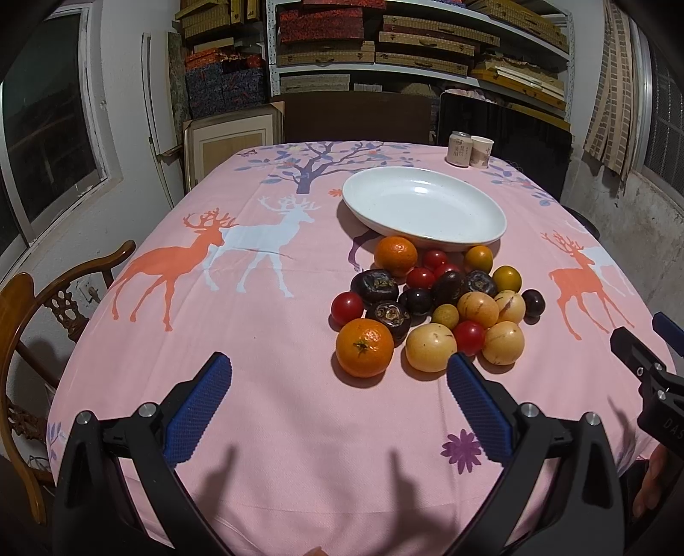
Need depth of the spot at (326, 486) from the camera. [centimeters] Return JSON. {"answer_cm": 13.4}
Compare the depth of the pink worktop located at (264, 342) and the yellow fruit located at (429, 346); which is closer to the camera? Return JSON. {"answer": "yellow fruit"}
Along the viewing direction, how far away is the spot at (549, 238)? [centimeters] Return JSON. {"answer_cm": 35.5}
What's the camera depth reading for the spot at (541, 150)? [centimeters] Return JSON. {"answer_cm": 111.9}
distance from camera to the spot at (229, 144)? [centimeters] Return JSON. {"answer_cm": 129.2}
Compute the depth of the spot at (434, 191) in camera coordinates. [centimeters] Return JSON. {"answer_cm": 44.5}
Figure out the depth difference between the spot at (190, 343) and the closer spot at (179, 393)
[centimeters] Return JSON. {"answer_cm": 14.2}
